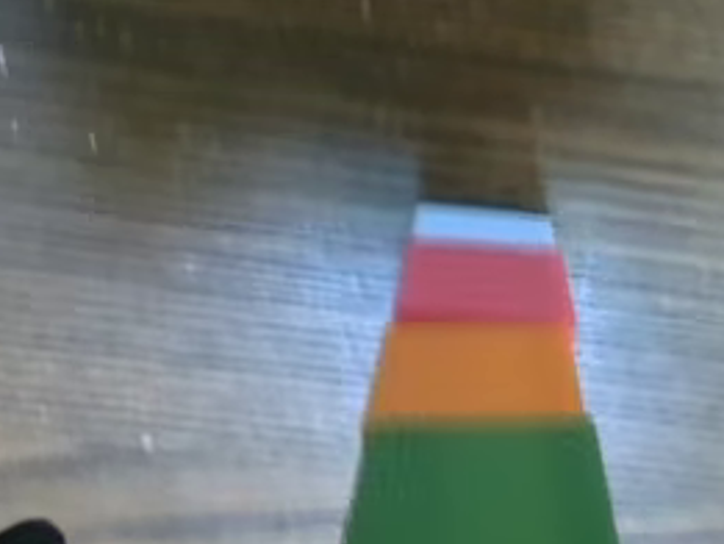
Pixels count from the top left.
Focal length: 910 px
the spot at (126, 456) depth (cm):
20.2
the spot at (409, 309) or the spot at (303, 523) nearer camera:
spot at (409, 309)
viewer distance to the spot at (226, 142) (cm):
17.4
estimated depth of the spot at (617, 76) (cm):
16.0
more remote of the spot at (251, 56) and the spot at (509, 259):
spot at (251, 56)
Distance (the spot at (509, 259), the spot at (226, 142)) (cm):
6.0
